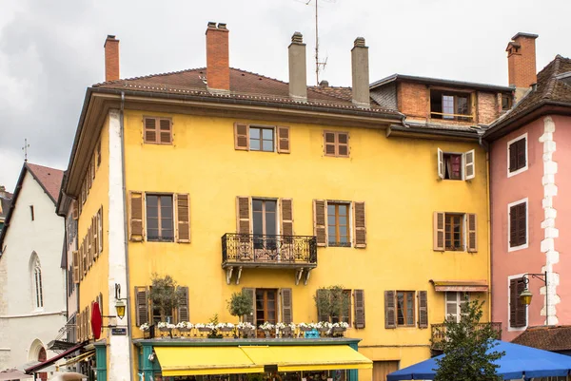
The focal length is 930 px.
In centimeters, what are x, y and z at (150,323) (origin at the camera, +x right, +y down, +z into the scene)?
(-370, 366, 2544)

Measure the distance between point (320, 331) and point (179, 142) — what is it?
6.83 m

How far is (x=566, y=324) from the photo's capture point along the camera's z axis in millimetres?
26391

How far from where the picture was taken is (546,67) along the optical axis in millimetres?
31734

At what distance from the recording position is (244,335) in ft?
84.8

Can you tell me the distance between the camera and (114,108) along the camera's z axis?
26.0m

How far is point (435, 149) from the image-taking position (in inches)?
1166

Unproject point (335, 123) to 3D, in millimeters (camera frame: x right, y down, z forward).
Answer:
(1535, -2076, 28422)

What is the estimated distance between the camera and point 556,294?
2647 centimetres

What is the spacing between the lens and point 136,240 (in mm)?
25719

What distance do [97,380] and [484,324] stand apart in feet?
36.4

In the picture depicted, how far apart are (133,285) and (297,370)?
508 centimetres

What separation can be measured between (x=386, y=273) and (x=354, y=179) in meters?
3.07

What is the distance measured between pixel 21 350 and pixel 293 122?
35425 mm

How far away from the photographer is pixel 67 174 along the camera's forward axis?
116 feet

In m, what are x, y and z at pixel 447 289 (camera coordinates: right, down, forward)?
(5.06, 3.09, 28.88)

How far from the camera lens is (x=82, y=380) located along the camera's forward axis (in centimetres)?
3048

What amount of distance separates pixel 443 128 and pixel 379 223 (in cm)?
373
